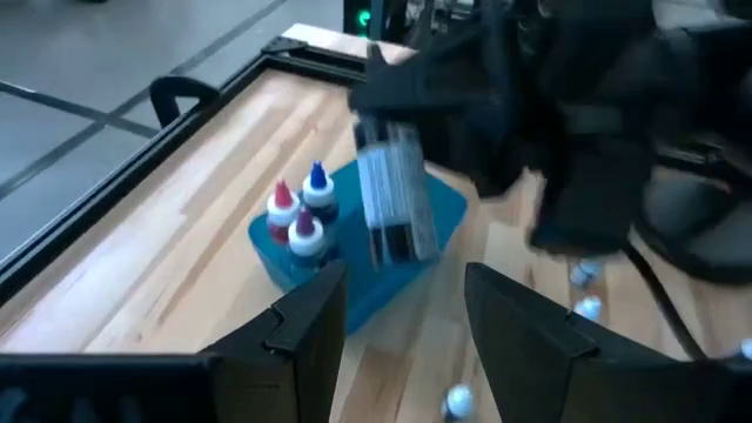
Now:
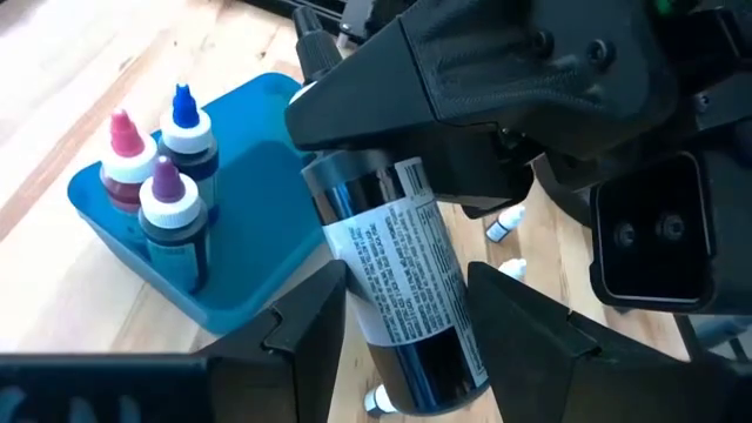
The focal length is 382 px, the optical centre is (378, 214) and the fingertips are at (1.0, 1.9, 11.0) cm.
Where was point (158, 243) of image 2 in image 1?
[296, 267]
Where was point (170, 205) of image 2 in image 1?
[306, 240]
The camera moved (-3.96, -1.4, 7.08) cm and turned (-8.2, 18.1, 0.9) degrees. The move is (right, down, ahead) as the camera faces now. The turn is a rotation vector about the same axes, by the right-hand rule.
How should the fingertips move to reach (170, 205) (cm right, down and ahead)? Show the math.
Match in image 1: (306, 240)
Lens distortion: small
Corrected for the turn = (306, 240) rotated by (8.2, -18.1, -0.9) degrees = (168, 187)
Shift in y = 187 - 205 = -18 px
Pixels from centre = 187 - 214 = -27 px
Depth = (focal length * move down - pixels from centre * move ahead) / shift = (382 * (-1.4) - (-27) * 7.08) / (-18) = (-534.8 - (-191.16)) / (-18) = -343.64 / (-18) = 19.1 cm
Right of the camera = (x - centre x) * depth / focal length = (170 - 378) * 19.1 / 382 = -10.4 cm
Down from the camera = (y - centre y) * depth / focal length = (205 - 214) * 19.1 / 382 = -0.5 cm
Offset = (right, down, depth) - fingertips = (-10.4, -0.5, 19.1) - (1.0, 1.9, 11.0) = (-11.4, -2.4, 8.1) cm
Between the fingers? no
